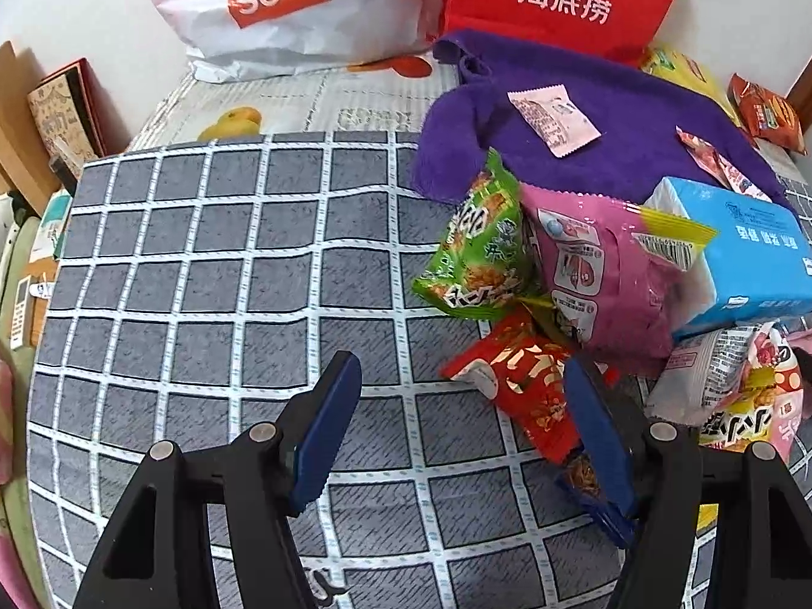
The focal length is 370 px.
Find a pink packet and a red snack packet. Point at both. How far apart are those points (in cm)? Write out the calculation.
Pink packet: at (596, 277), depth ≈ 14.7 cm
Red snack packet: at (523, 386), depth ≈ 15.0 cm
Offset across the image ≈ 5.4 cm
Depth offset = 15.0 − 14.7 = 0.3 cm
Straight-line distance = √(offset across the image² + depth offset²) = √(5.4² + 0.3²) = 5.4 cm
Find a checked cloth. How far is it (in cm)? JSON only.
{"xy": [226, 265], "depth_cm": 17.6}
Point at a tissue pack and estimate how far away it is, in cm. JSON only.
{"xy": [748, 253], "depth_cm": 17.0}
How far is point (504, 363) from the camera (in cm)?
15.4
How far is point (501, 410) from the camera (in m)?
0.163
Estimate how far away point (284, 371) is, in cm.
15.3
